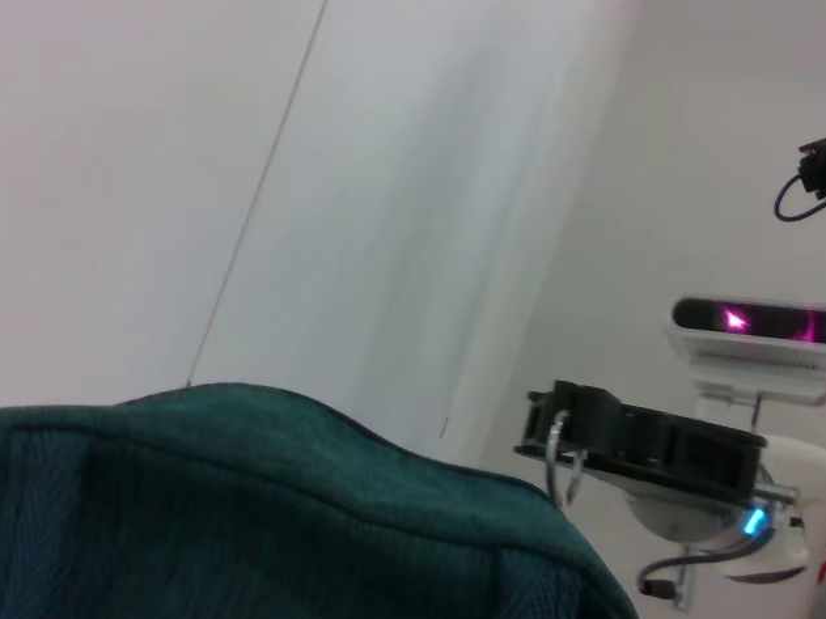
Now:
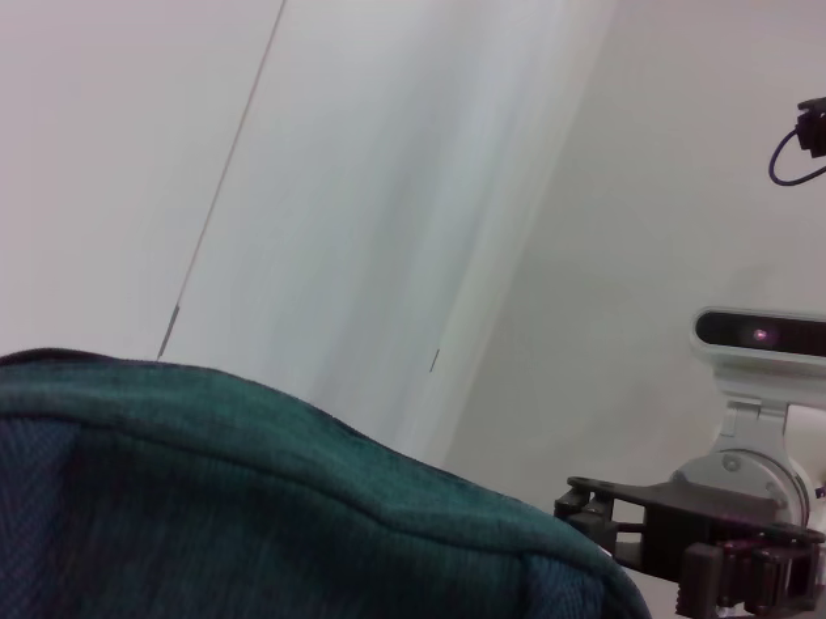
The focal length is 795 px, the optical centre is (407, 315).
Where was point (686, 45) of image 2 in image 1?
[685, 111]
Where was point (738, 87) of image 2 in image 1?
[738, 150]
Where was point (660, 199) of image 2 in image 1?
[666, 260]
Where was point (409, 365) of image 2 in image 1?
[420, 430]
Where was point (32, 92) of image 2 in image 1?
[55, 180]
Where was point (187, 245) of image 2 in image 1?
[202, 319]
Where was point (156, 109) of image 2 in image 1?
[173, 192]
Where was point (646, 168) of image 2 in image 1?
[650, 229]
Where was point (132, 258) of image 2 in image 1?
[149, 334]
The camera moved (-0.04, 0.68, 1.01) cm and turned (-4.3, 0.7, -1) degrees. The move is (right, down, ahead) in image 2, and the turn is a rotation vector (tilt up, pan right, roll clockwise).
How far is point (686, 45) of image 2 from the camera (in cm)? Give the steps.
Same point in image 1: (685, 111)
Lens distortion: small
With the camera's turn undone = (685, 111) rotated by (4.3, -0.7, 1) degrees = (684, 52)
Shift in y = 52 − 45 = 7 px, too small to triangulate
Depth ≈ 138.3 cm
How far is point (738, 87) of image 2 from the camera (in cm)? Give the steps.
Same point in image 1: (738, 150)
Lens distortion: small
With the camera's turn undone = (738, 150) rotated by (4.3, -0.7, 1) degrees = (736, 94)
Shift in y = 94 − 87 = 7 px, too small to triangulate
Depth ≈ 137.0 cm
